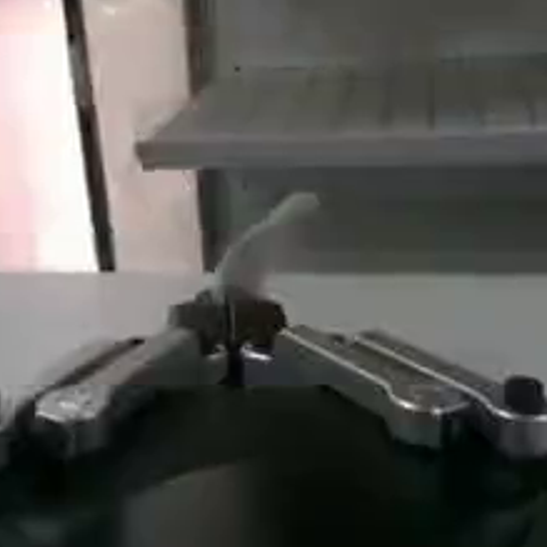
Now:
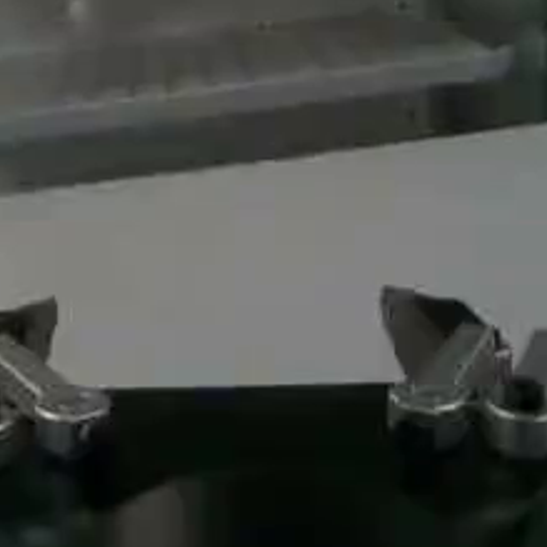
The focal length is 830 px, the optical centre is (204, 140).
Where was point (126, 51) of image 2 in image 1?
[419, 70]
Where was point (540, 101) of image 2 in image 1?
out of view
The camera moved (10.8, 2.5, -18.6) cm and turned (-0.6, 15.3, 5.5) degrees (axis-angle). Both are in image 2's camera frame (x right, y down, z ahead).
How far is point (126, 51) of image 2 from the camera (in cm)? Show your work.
In image 1: (419, 70)
Lens distortion: small
Without the rotation = (419, 70) rotated by (0.6, -15.3, -5.5) degrees = (185, 54)
Disparity in x = 185 - 126 = 59 px
Pixels from centre = 185 - 204 = -19 px
Depth = (focal length * move right - pixels from centre * move ahead) / disparity = (830 * 10.8 - (-19) * (-18.6)) / 59 = (8964 - 353.4) / 59 = 8610.6 / 59 = 145.9 cm
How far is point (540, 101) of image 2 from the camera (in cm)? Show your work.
In image 1: out of view, so can't triangulate
Depth ≈ 110.2 cm
